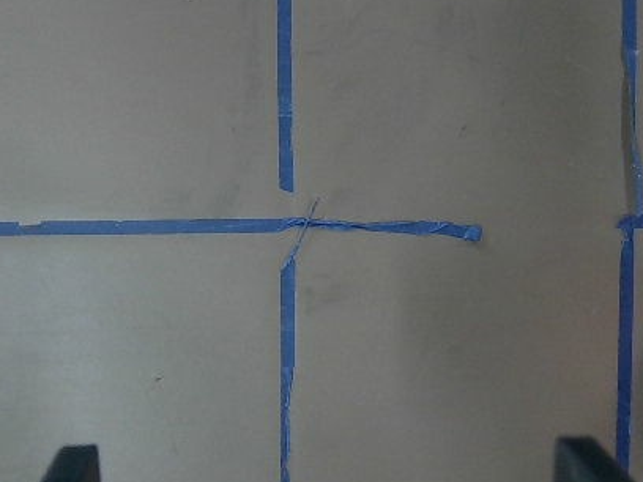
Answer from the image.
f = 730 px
1. Estimate depth: the spot at pixel (x=63, y=178).
20 inches
2. The spot at pixel (x=319, y=281) is how far from the camera?
21 inches
3. How much distance separates the camera from the spot at pixel (x=167, y=474)?
21 inches
4. Tell me the distance from the camera to the spot at pixel (x=498, y=81).
20 inches
5. what's the real distance the spot at pixel (x=63, y=178) to the spot at pixel (x=115, y=144)
2 inches
6. distance the spot at pixel (x=364, y=115) and the spot at pixel (x=167, y=474)
12 inches
